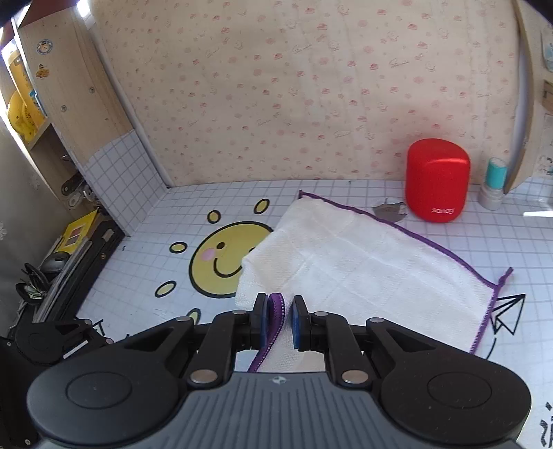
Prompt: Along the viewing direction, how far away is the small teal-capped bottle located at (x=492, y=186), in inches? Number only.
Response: 8.8

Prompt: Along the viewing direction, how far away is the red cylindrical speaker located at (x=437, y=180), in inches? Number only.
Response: 8.5

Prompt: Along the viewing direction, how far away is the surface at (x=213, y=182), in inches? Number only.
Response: 17.4

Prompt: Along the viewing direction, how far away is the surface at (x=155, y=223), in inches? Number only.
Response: 15.9

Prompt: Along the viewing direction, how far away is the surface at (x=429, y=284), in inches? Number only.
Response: 8.3

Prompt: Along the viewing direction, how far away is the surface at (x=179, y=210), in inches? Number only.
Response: 16.1

